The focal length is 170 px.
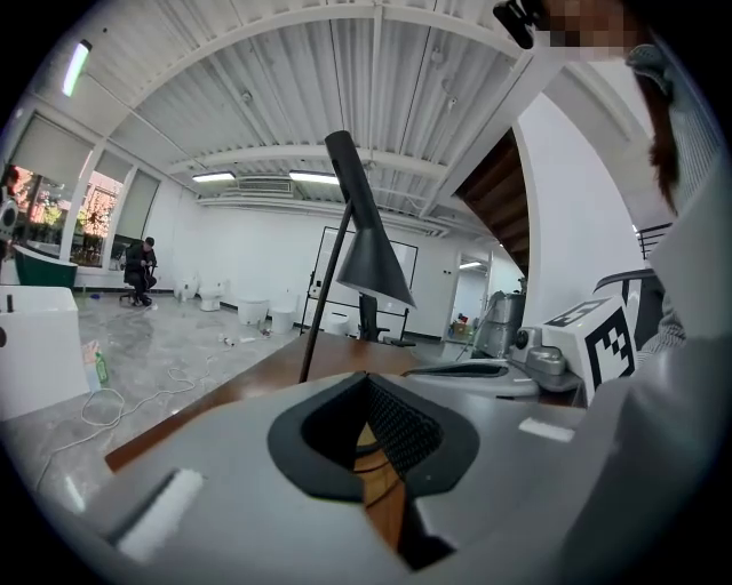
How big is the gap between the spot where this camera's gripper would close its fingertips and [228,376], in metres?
1.931

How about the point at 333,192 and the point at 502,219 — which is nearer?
the point at 502,219

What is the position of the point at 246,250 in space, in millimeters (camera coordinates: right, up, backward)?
(-2747, 933, -3494)

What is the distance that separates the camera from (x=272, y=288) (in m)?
3.532

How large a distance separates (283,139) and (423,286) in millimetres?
3680

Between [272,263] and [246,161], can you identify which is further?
[272,263]

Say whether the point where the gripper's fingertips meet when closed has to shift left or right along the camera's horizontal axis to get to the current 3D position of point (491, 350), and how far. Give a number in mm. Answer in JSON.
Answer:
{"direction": "right", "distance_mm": 1718}

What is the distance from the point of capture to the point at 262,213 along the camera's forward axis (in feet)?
11.516

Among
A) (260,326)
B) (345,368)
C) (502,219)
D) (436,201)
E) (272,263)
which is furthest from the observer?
(272,263)

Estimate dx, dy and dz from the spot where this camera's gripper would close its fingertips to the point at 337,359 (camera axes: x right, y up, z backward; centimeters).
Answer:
(-11.8, -22.5, -55.8)

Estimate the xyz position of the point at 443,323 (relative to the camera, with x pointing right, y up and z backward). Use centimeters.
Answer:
(178.4, -75.7, -371.1)

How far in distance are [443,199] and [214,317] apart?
4.583 m

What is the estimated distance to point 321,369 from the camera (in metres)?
0.545

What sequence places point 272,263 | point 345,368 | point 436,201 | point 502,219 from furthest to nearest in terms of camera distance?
point 272,263
point 436,201
point 502,219
point 345,368

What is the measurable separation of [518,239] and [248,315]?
4.716 metres

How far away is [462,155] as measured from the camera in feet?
4.780

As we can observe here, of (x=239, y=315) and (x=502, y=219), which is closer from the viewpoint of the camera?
(x=502, y=219)

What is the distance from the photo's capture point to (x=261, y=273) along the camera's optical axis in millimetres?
3518

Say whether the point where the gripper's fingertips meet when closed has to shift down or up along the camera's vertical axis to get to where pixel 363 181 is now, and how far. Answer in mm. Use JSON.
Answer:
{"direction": "up", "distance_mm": 223}

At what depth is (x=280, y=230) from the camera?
3.535 metres

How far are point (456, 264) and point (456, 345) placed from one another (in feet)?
6.155

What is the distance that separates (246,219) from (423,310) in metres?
4.652

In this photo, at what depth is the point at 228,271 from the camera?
3.473 meters

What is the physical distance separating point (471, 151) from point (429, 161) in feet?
2.310

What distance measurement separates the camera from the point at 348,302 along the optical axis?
207.9 cm

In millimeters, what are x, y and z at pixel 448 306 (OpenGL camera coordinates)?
(1910, -363, -3700)

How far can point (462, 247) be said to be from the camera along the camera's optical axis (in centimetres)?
368.3
